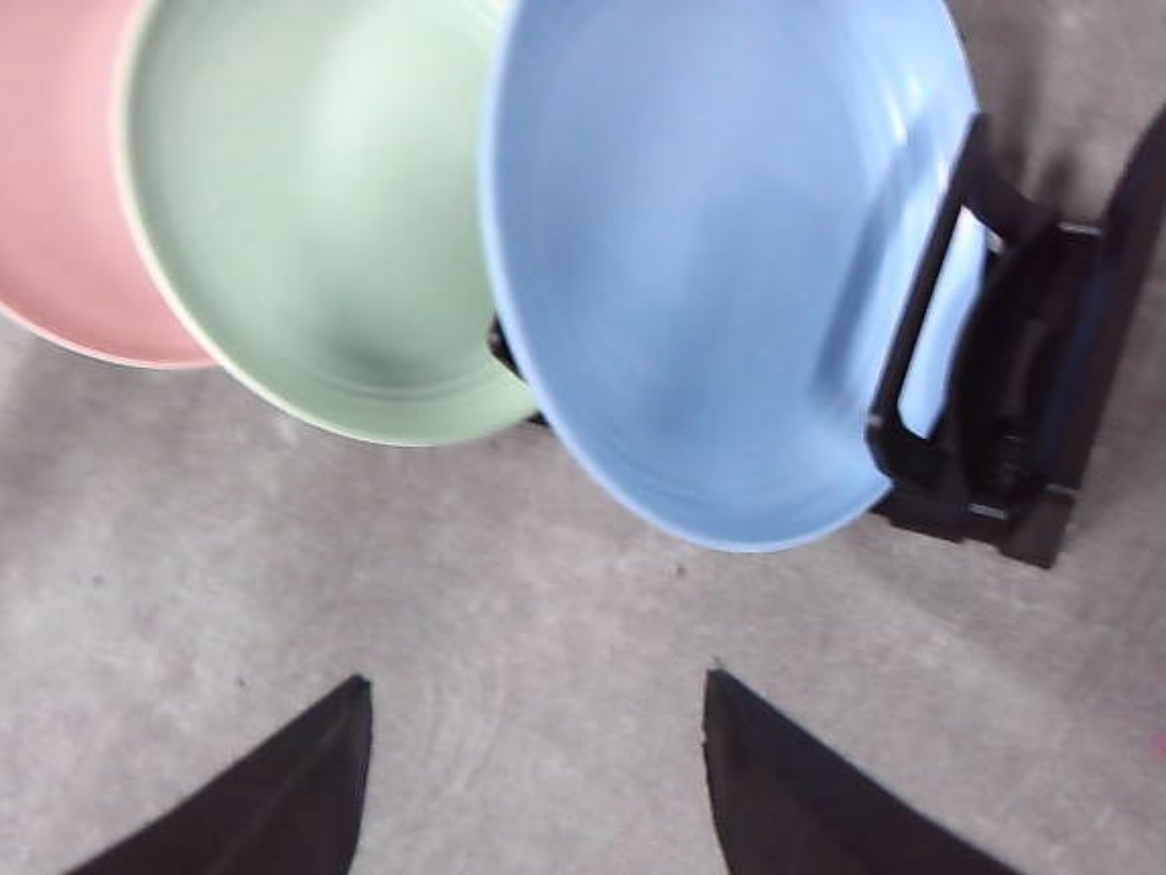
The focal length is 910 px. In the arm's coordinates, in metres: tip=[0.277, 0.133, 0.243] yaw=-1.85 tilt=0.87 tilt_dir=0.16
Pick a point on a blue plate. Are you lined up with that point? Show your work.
Blue plate: at (716, 173)
Where the gripper would land, going straight down: (823, 805)
Error right in the image ≈ 0.006 m, after correcting for the viewing angle (in raw pixels, the point is left of the landing spot)
Error up in the image ≈ 0.176 m
Image right, in the arm's axes = (cos(yaw), sin(yaw)) = (cos(-1.85), sin(-1.85)) = (-0.276, -0.961)
Image up, in the arm's axes = (-sin(yaw), cos(yaw)) = (0.961, -0.276)
Move = error right × image right + error up × image up = 0.006 × (-0.276, -0.961) + 0.176 × (0.961, -0.276) = (0.167, -0.054) m
Target = tip + move = (0.277, 0.133) + (0.167, -0.054) = (0.444, 0.079) m
Distance to move = √(0.167² + (-0.054)²) = 0.176 m
Lined up (within 0.02 m)? 0.176 ≥ 0.02, so no
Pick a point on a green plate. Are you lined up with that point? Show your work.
Green plate: at (301, 132)
Where the gripper would land, going straight down: (823, 805)
Error right in the image ≈ -0.137 m
Error up in the image ≈ 0.226 m
Image right, in the arm's axes = (cos(yaw), sin(yaw)) = (cos(-1.85), sin(-1.85)) = (-0.276, -0.961)
Image up, in the arm's axes = (-sin(yaw), cos(yaw)) = (0.961, -0.276)
Move = error right × image right + error up × image up = -0.137 × (-0.276, -0.961) + 0.226 × (0.961, -0.276) = (0.255, 0.069) m
Target = tip + move = (0.277, 0.133) + (0.255, 0.069) = (0.532, 0.202) m
Distance to move = √(0.255² + 0.069²) = 0.264 m
Lined up (within 0.02 m)? 0.264 ≥ 0.02, so no
